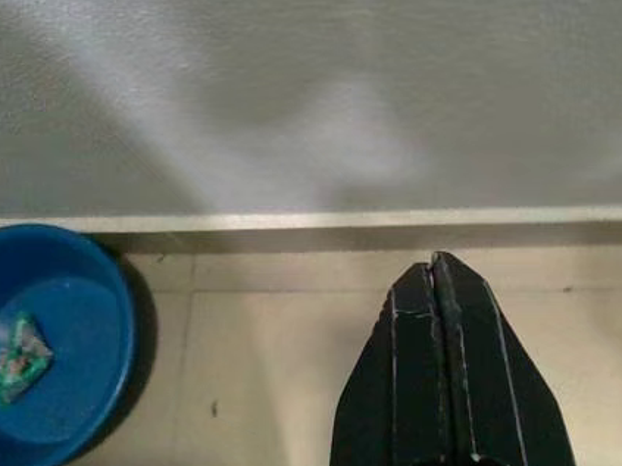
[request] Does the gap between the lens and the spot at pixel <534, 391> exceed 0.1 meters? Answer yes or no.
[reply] No
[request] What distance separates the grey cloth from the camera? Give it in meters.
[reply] Not in frame
